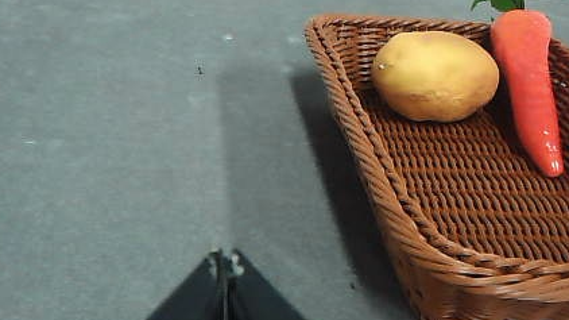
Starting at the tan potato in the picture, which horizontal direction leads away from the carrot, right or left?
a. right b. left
b. left
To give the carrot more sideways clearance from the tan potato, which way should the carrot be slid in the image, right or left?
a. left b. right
b. right
